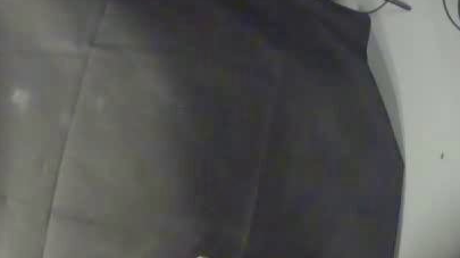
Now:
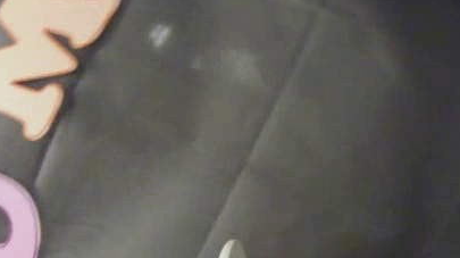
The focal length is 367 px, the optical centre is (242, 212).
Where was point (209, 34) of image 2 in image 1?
[0, 99]
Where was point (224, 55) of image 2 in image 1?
[17, 115]
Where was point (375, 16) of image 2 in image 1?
[139, 41]
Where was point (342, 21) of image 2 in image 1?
[108, 55]
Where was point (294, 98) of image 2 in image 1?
[74, 139]
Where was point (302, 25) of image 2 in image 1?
[73, 69]
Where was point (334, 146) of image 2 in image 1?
[118, 174]
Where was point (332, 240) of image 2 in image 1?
out of view
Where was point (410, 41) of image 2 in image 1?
[176, 55]
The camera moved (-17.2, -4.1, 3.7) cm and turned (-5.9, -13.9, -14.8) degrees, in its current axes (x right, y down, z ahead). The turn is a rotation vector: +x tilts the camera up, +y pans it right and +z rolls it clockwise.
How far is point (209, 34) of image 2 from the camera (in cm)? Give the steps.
In image 1: (0, 99)
Lens distortion: too large to triangulate
Depth ≈ 54.8 cm
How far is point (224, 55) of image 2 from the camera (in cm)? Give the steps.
In image 1: (17, 115)
Lens distortion: too large to triangulate
Depth ≈ 55.0 cm
